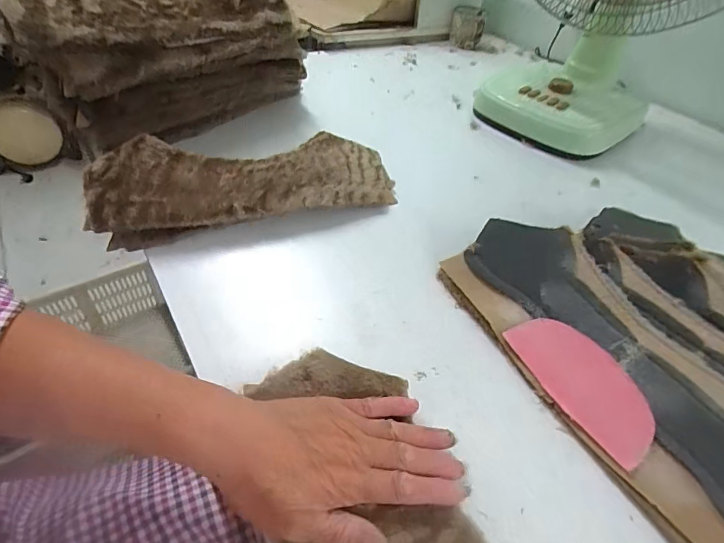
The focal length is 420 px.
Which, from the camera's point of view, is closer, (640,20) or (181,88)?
(181,88)

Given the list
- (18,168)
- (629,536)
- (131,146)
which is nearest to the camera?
(629,536)

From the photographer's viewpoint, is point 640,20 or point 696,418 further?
point 640,20

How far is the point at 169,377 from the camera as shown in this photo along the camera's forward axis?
29.0 cm

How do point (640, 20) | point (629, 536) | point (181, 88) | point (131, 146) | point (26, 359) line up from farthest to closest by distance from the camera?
point (640, 20) → point (181, 88) → point (131, 146) → point (629, 536) → point (26, 359)

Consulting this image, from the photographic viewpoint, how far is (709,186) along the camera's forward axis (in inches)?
24.69

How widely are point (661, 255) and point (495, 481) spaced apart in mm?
281

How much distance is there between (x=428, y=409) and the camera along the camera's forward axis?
1.144 ft

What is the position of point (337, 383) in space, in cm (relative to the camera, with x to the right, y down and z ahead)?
(-2.0, 9.1, 34.3)

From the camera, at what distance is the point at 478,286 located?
42.7 centimetres

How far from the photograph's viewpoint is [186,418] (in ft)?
0.855

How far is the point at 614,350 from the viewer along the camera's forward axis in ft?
1.184

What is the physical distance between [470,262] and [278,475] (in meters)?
0.278

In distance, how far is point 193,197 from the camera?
1.542 feet

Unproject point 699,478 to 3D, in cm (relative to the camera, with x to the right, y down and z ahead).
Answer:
(24.0, 14.8, 29.9)

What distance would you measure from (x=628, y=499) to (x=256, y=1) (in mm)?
709

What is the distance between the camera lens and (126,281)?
1161 mm

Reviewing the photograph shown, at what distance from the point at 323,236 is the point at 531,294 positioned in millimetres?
240

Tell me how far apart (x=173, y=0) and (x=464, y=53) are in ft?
2.415

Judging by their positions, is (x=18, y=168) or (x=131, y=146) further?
(x=18, y=168)

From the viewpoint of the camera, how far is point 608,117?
26.41 inches

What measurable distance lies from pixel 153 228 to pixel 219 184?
0.092 metres

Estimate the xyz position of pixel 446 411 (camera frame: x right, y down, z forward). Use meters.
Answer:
(0.070, 0.117, 0.349)
